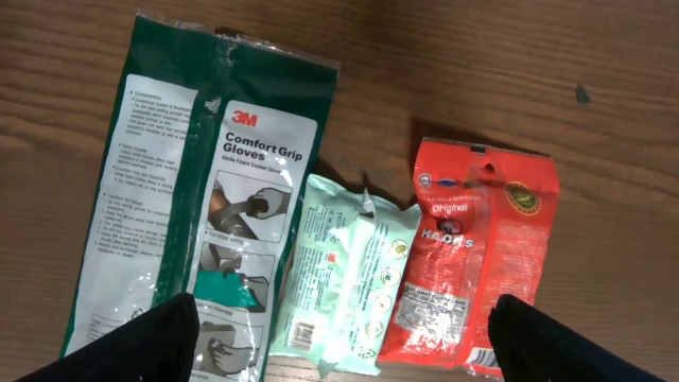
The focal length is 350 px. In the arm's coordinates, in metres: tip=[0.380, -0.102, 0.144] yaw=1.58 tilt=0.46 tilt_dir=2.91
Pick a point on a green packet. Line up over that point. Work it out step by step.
Green packet: pixel (357, 231)
Where the gripper would land: (315, 241)
Offset right in the picture ≈ 0.027 m
Offset up in the picture ≈ 0.007 m
Picture right, in the arm's axes = (cos(yaw), sin(yaw)) = (cos(1.58), sin(1.58)) = (-0.009, 1.000)
Picture up, in the arm's axes = (-sin(yaw), cos(yaw)) = (-1.000, -0.009)
Move = offset right × picture right + offset up × picture up = 0.027 × (-0.009, 1.000) + 0.007 × (-1.000, -0.009) = (-0.007, 0.027) m
Goal = tip + move = (0.380, -0.102) + (-0.007, 0.027) = (0.373, -0.075) m
Distance to move = √((-0.007)² + 0.027²) = 0.028 m
Lined up to begin with (within 0.02 m)? 0.028 ≥ 0.02, so no
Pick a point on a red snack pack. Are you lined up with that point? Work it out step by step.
Red snack pack: pixel (486, 187)
Where the gripper would land: (315, 241)
Offset right in the picture ≈ 0.114 m
Offset up in the picture ≈ 0.037 m
Picture right, in the arm's axes = (cos(yaw), sin(yaw)) = (cos(1.58), sin(1.58)) = (-0.009, 1.000)
Picture up, in the arm's axes = (-sin(yaw), cos(yaw)) = (-1.000, -0.009)
Move = offset right × picture right + offset up × picture up = 0.114 × (-0.009, 1.000) + 0.037 × (-1.000, -0.009) = (-0.038, 0.114) m
Goal = tip + move = (0.380, -0.102) + (-0.038, 0.114) = (0.342, 0.012) m
Distance to move = √((-0.038)² + 0.114²) = 0.120 m
Lined up (within 0.02 m)? 0.120 ≥ 0.02, so no
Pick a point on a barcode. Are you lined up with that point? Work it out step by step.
Barcode: pixel (302, 333)
Where the gripper would land: (315, 241)
Offset right in the picture ≈ -0.008 m
Offset up in the picture ≈ -0.062 m
Picture right, in the arm's axes = (cos(yaw), sin(yaw)) = (cos(1.58), sin(1.58)) = (-0.009, 1.000)
Picture up, in the arm's axes = (-sin(yaw), cos(yaw)) = (-1.000, -0.009)
Move = offset right × picture right + offset up × picture up = -0.008 × (-0.009, 1.000) + (-0.062) × (-1.000, -0.009) = (0.062, -0.007) m
Goal = tip + move = (0.380, -0.102) + (0.062, -0.007) = (0.442, -0.109) m
Distance to move = √(0.062² + (-0.007)²) = 0.062 m
Lined up (within 0.02 m)? 0.062 ≥ 0.02, so no
